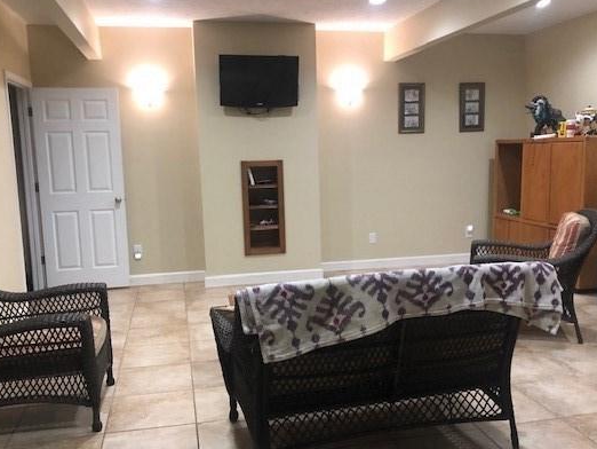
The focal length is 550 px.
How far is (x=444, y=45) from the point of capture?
6136 millimetres

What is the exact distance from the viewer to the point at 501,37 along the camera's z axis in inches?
246

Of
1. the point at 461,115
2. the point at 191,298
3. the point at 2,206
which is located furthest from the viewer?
the point at 461,115

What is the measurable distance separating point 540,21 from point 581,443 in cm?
454

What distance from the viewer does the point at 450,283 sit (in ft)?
6.82

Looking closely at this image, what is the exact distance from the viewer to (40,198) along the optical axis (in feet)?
18.0

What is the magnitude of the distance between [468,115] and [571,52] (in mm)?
1221

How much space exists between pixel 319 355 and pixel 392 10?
3.95 metres

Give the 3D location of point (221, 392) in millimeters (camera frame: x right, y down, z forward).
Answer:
(-443, 964, 3163)

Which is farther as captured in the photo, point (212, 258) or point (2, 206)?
point (212, 258)

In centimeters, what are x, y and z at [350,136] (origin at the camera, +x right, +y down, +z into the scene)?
(58, -97, 608)

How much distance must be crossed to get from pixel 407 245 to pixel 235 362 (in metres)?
4.24

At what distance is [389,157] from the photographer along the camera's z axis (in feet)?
20.4

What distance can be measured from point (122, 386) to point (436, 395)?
1.90 m

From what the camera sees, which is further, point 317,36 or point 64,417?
point 317,36

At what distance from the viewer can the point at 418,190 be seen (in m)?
6.32

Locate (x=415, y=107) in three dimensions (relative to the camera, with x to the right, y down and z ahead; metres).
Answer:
(1.33, -1.32, 6.17)

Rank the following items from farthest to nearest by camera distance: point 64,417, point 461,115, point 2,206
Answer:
point 461,115 → point 2,206 → point 64,417

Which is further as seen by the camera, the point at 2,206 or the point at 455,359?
the point at 2,206

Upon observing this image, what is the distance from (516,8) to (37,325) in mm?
3569

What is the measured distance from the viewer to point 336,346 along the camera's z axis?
2118 mm

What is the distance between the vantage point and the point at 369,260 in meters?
6.32

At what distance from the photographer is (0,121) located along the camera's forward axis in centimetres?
437
